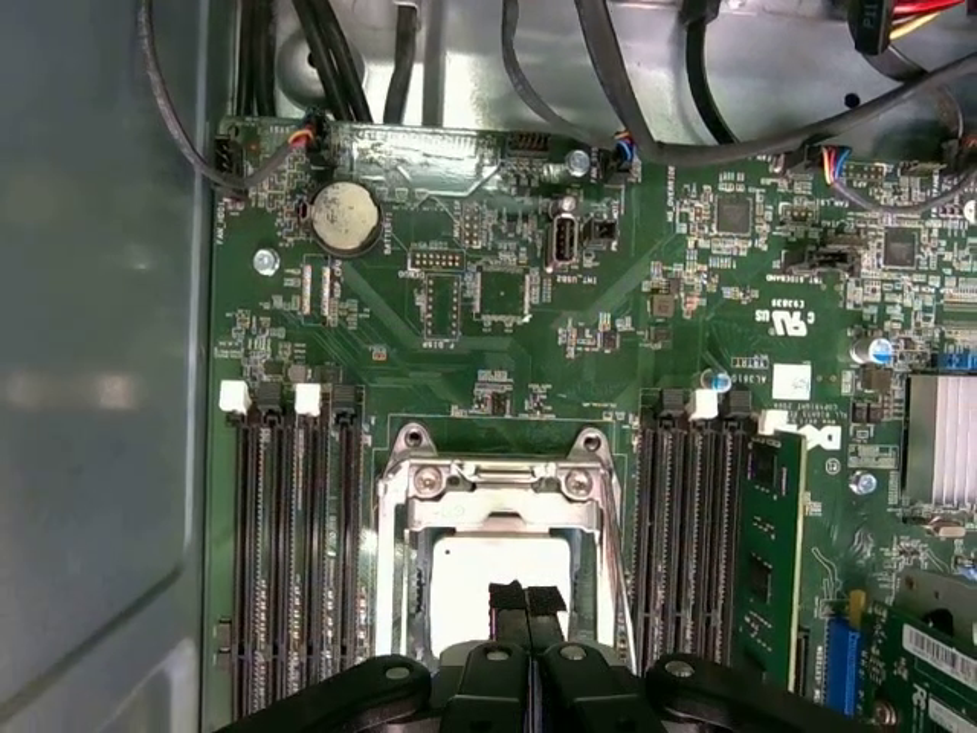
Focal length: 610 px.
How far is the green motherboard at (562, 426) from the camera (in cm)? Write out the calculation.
Real size ≈ 22.4 cm
Edges: (209, 426), (904, 426)
Apparent size = 904 - 209 = 695 px
Distance from the camera = focal length · real size / apparent size = 610 · 22.4 / 695 = 19.7 cm
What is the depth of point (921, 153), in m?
0.211
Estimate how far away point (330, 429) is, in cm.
18.3
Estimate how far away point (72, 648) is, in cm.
12.2
